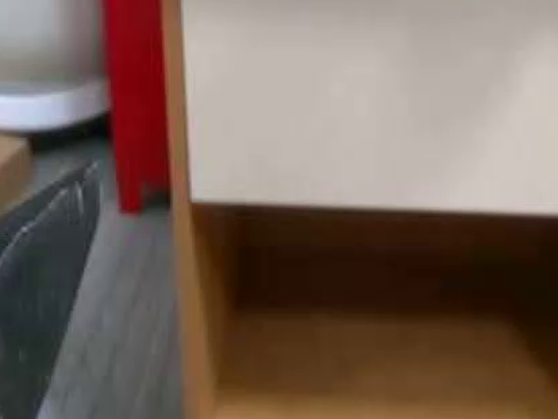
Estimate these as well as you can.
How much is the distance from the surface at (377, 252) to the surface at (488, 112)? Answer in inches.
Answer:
Estimated: 15.9 in.
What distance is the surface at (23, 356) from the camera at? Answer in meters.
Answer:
Estimated at 0.095 m.
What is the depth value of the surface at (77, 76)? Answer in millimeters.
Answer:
Its depth is about 1114 mm.
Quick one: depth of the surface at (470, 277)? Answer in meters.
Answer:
About 0.791 m.
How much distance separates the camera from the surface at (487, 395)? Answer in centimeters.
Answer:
I'd say 65.1 cm.
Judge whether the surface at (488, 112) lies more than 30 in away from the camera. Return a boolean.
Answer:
false
